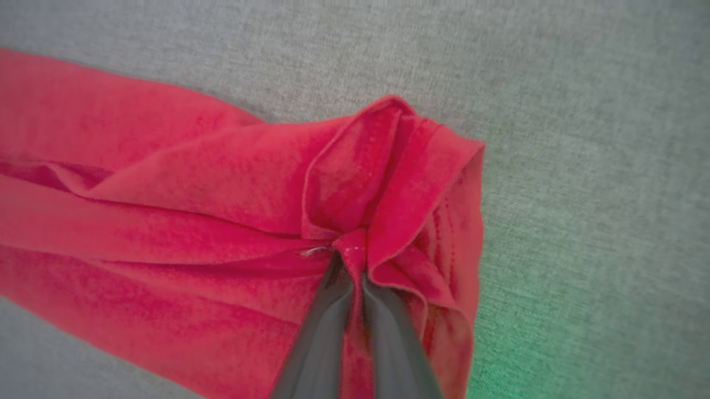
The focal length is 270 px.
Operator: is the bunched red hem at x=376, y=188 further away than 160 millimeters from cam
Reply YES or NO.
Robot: NO.
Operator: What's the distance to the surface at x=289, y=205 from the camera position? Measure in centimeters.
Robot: I'd estimate 9.5 centimeters.
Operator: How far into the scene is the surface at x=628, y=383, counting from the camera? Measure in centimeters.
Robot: It's 8.0 centimeters away.
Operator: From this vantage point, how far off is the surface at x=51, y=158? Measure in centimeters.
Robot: Approximately 11.6 centimeters.
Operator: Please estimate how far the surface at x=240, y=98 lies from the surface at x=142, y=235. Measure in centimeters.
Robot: Roughly 6.5 centimeters in a straight line.
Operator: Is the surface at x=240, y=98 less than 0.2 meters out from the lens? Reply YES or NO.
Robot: YES.
